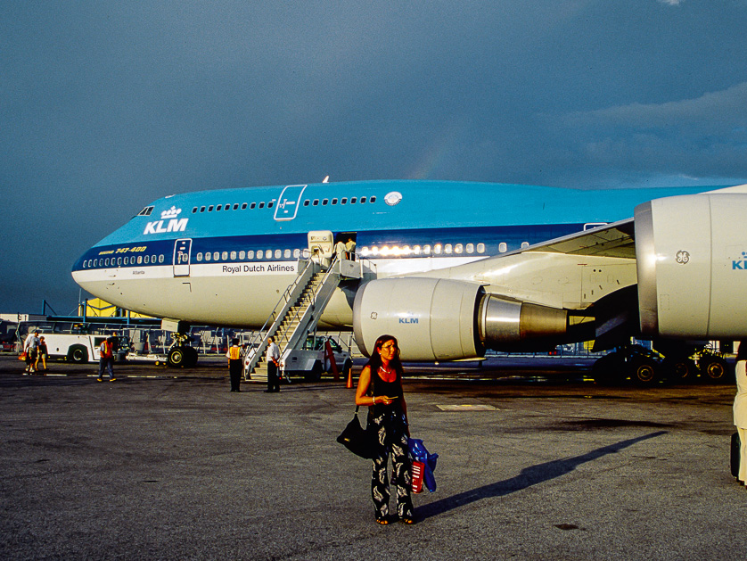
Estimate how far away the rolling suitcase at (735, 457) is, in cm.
526.2
